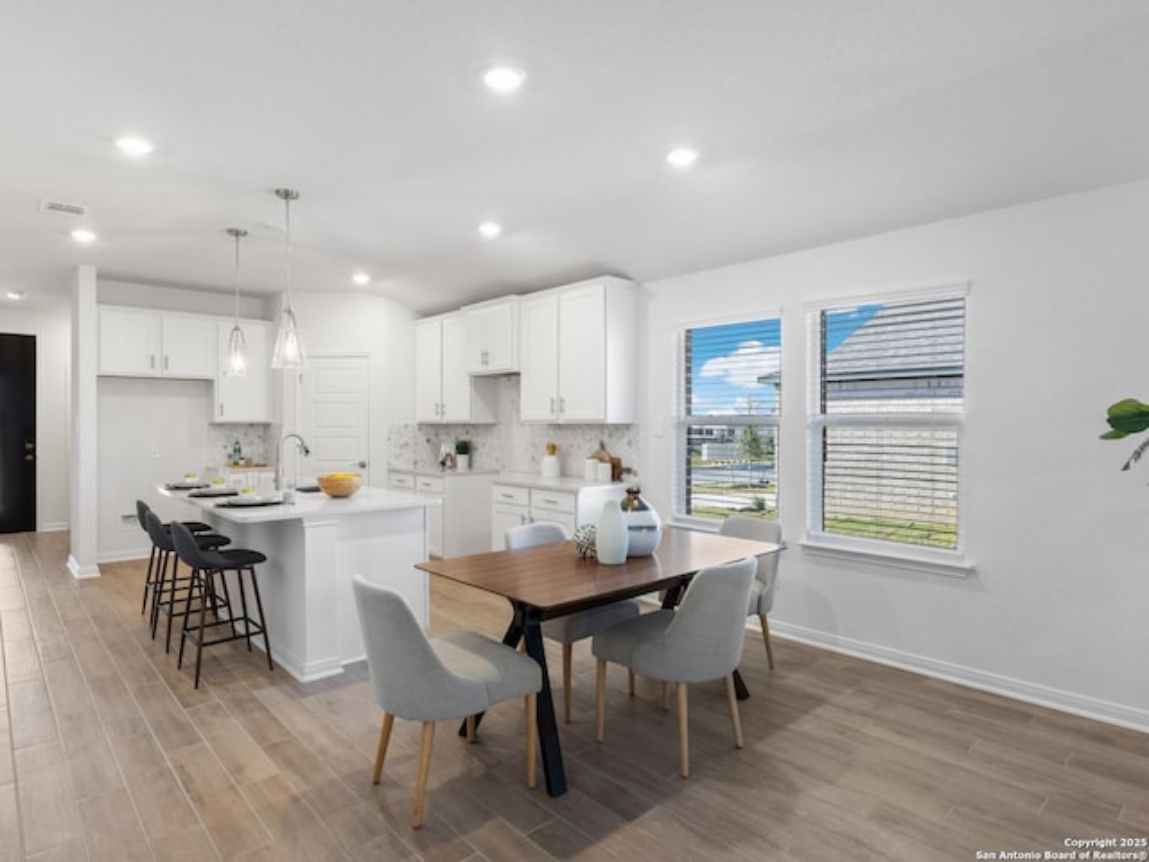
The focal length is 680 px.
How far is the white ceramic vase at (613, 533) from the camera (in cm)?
293.2
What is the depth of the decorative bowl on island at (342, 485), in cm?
403.1
